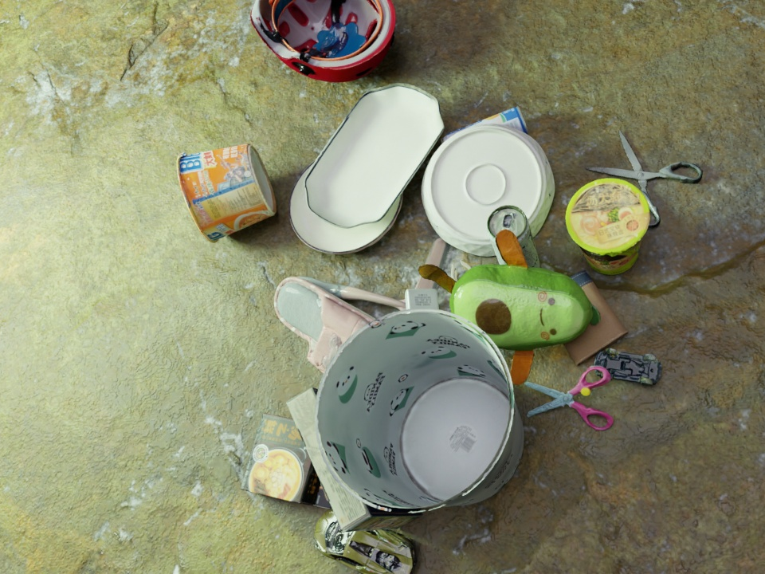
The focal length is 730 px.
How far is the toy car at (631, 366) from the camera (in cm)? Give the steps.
Opposite edges: (594, 361), (661, 371)
Real size across the view ≈ 9.4 cm
Size in the image = √((661 - 594)² + (371 - 361)²) = 68 px
Distance from the camera = focal length × real size / size in the image = 730 × 9.4 / 68 = 100.9 cm
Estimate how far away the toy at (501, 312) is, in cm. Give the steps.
Opposite edges: (422, 265), (523, 383)
Real size across the view ≈ 21.1 cm
Size in the image = √((523 - 422)² + (383 - 265)²) = 155 px
Distance from the camera = focal length × real size / size in the image = 730 × 21.1 / 155 = 99.4 cm
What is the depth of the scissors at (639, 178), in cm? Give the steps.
Opposite edges: (589, 167), (655, 226)
Real size across the view ≈ 13.4 cm
Size in the image = √((655 - 589)² + (226 - 167)²) = 89 px
Distance from the camera = focal length × real size / size in the image = 730 × 13.4 / 89 = 109.9 cm
